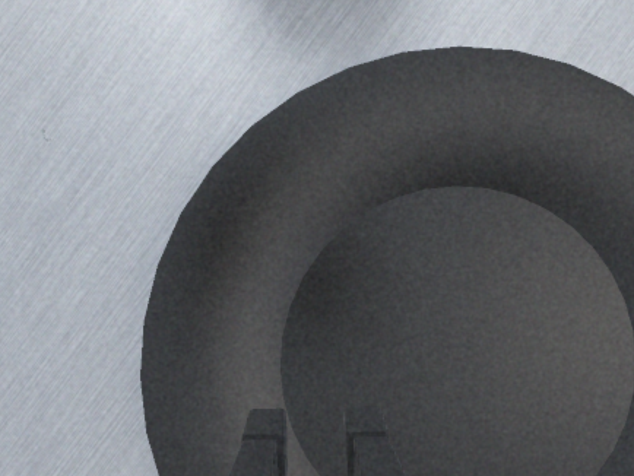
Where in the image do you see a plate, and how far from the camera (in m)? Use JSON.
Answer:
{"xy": [474, 310], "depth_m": 0.268}

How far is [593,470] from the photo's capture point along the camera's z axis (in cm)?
27.0

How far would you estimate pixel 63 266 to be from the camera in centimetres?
27.1

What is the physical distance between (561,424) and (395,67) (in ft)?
0.466

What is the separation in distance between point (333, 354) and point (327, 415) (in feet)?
0.074

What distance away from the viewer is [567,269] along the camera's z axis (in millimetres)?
268

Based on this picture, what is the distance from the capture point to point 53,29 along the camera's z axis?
0.883ft

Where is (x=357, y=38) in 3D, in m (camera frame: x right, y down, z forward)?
(0.015, -0.073, 0.270)

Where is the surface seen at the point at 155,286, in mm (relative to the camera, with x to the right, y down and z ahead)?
(-56, 17, 258)

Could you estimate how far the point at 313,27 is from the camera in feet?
0.885

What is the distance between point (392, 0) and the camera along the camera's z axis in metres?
0.270

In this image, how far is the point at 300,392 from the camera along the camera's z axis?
0.882ft

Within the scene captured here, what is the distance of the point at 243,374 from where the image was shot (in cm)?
26.4
